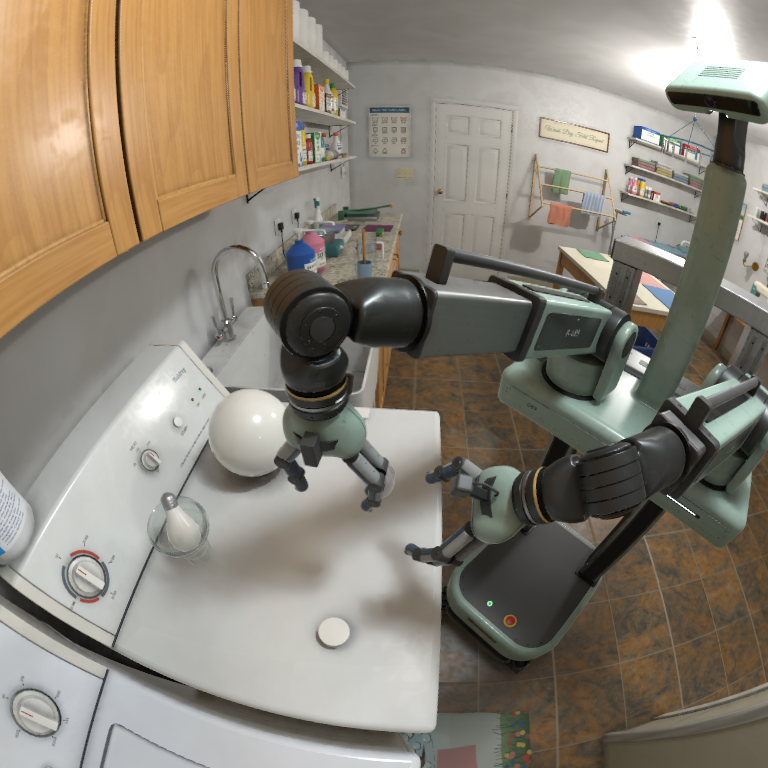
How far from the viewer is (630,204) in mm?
3079

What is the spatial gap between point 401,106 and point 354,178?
0.93 meters

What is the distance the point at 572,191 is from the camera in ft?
10.32

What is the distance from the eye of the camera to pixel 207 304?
116.7 cm

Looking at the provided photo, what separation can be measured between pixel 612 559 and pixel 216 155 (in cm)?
159.0

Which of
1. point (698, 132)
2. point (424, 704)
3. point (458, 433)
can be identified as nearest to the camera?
point (424, 704)

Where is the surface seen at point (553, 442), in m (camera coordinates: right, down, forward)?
(0.513, 0.177, 0.992)

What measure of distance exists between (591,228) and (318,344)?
429.6 centimetres

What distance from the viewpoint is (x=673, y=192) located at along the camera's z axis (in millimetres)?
2842

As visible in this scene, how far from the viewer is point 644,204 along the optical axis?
3.03 m

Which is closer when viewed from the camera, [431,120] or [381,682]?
[381,682]

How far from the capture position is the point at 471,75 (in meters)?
2.54

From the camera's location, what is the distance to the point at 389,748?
0.35m

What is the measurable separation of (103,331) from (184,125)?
51.6 centimetres

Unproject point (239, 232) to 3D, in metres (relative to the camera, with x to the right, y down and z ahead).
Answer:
(-0.607, -0.636, 1.330)

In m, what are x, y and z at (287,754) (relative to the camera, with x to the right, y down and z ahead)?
(-0.132, 0.508, 0.289)

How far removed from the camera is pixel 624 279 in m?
0.65

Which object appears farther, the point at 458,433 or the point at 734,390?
the point at 458,433

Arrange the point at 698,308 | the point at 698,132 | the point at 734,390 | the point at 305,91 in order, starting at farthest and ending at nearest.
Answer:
the point at 698,132, the point at 305,91, the point at 698,308, the point at 734,390

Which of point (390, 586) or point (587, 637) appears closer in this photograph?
point (390, 586)

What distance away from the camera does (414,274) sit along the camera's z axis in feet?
1.15

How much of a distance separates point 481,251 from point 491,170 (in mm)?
936

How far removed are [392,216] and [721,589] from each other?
3428mm
